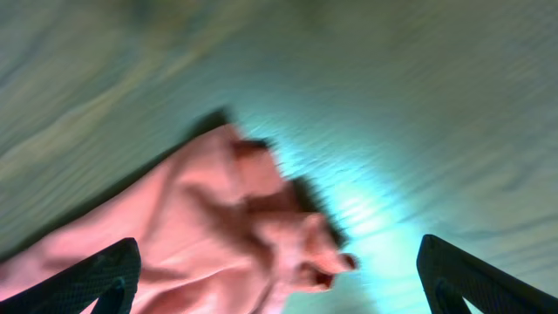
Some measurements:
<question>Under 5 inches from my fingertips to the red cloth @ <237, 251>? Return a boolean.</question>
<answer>True</answer>
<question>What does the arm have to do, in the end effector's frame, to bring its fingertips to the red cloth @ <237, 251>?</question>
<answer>Left by 1.0 inches / down by 2.4 inches / forward by 2.6 inches</answer>
